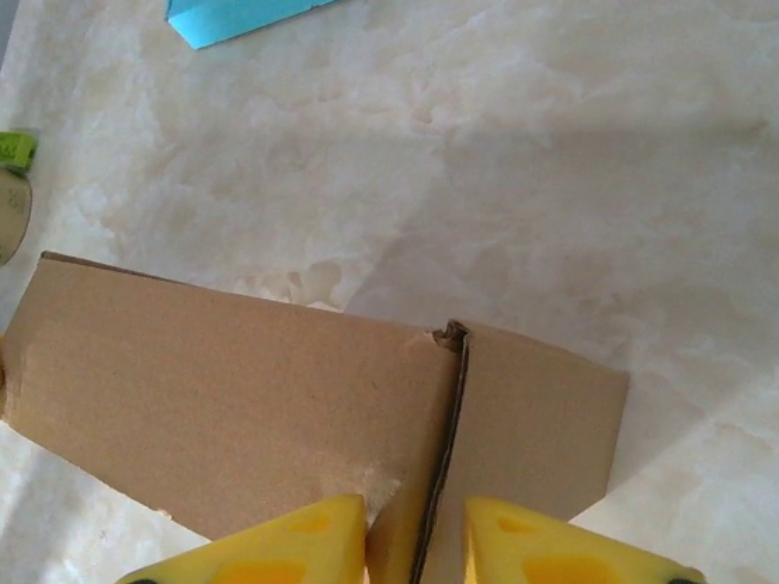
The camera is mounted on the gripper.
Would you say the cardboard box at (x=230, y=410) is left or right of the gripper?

Left

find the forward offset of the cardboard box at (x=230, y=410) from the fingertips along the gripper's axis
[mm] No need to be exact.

Approx. 28 mm

